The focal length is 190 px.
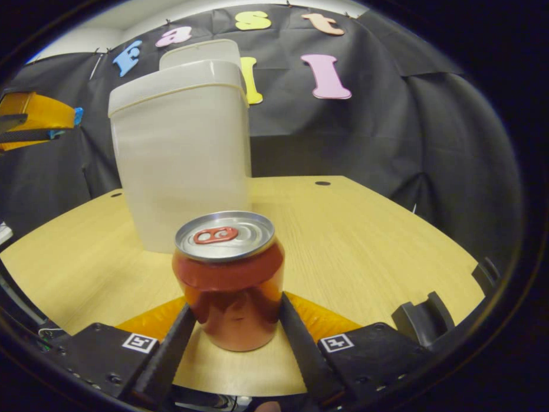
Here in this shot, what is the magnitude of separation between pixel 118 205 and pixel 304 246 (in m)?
0.64

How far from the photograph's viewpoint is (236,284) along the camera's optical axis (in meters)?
0.08

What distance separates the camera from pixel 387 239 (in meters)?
0.26

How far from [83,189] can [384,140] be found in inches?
64.51

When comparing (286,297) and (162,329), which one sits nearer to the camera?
(162,329)

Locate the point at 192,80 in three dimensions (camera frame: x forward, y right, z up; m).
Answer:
(0.156, -0.084, 0.169)

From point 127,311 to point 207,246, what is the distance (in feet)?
0.54

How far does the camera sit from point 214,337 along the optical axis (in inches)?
3.90

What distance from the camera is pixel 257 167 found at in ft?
2.51

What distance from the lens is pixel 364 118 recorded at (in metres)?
0.65

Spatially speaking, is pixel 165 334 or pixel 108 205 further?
pixel 108 205

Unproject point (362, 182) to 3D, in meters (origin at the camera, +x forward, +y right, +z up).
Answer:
(0.774, 0.400, 0.123)

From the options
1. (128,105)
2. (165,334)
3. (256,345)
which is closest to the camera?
(165,334)

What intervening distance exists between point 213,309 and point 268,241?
0.05 meters

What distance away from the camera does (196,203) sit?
0.23m

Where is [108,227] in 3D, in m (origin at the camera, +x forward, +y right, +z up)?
(0.321, -0.399, -0.056)

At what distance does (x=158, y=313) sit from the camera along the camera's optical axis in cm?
8.7

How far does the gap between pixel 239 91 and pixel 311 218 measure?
0.919 feet

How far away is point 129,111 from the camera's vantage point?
156mm

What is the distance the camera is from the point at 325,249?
25.5 cm

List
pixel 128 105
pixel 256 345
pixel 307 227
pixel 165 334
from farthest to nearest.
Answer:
1. pixel 307 227
2. pixel 128 105
3. pixel 256 345
4. pixel 165 334

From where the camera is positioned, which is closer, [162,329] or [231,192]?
[162,329]

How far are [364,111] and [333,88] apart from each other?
6.48 inches
